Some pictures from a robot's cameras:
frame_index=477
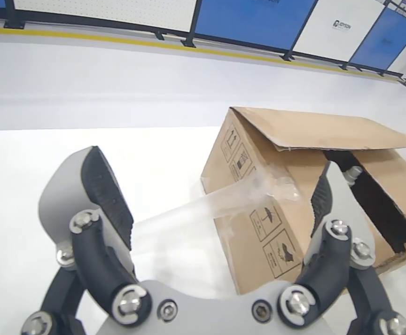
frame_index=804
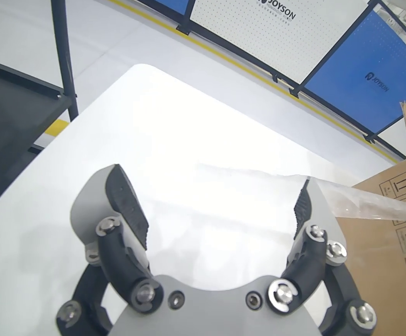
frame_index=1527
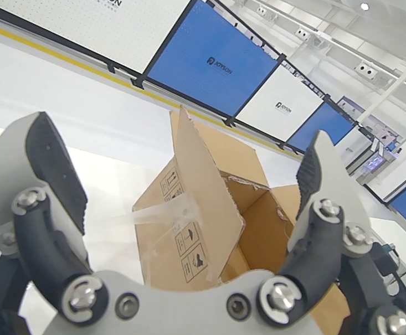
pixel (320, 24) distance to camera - 8.75 metres
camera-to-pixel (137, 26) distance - 2.19 metres
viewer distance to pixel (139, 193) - 0.62 metres
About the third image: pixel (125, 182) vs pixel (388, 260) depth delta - 0.12 metres
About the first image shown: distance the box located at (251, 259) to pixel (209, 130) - 0.32 metres
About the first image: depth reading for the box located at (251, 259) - 0.27 metres
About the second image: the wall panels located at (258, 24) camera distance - 1.77 metres
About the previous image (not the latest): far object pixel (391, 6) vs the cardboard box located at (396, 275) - Pixel (391, 6)
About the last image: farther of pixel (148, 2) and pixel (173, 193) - Pixel (148, 2)
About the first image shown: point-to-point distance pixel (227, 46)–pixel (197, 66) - 0.81 metres
